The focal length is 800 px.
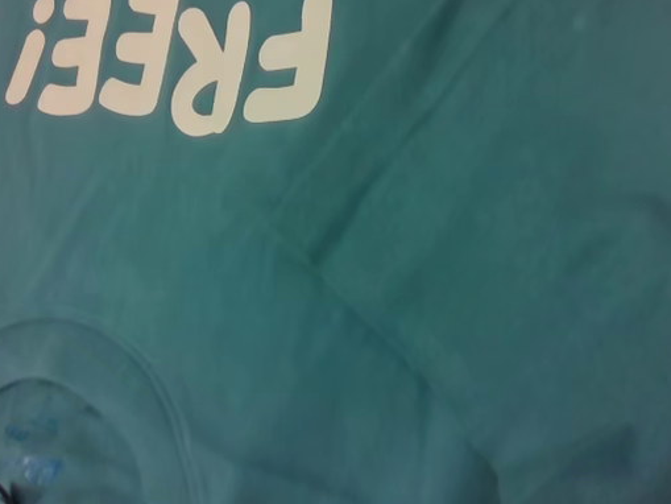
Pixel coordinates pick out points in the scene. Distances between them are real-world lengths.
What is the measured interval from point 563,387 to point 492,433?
2.3 centimetres

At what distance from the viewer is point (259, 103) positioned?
282 millimetres

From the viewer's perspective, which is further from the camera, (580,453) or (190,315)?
(190,315)

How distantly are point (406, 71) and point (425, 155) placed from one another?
29 millimetres

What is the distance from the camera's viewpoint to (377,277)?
24.4 centimetres

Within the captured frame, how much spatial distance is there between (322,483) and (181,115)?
146 mm

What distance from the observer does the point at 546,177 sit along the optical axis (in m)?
0.222

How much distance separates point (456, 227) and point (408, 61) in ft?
0.191

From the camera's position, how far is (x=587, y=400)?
0.205m

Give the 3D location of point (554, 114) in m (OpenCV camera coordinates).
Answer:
(0.061, -0.039, 0.224)

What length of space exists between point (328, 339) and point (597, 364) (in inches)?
3.22

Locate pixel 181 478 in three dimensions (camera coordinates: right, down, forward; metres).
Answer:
(-0.052, 0.076, 0.271)

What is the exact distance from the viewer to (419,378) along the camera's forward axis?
231 millimetres

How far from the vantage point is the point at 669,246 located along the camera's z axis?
20.2cm

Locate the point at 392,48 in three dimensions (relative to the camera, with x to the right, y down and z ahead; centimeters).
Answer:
(1.8, -6.6, 25.7)

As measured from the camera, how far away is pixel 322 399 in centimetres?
24.7

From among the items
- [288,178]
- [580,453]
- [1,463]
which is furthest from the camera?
[1,463]

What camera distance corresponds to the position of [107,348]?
0.985 feet

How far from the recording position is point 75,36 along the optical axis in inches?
13.50

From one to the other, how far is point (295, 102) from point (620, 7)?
10.7 cm

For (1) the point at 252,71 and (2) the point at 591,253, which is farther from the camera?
(1) the point at 252,71

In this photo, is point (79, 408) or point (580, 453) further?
point (79, 408)

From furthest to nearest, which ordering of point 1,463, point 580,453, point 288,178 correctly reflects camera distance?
point 1,463, point 288,178, point 580,453
